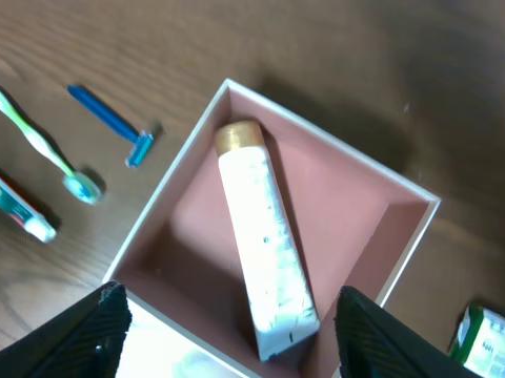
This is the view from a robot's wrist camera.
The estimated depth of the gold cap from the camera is 12.5 in.
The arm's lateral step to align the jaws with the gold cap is 0.3 in right.
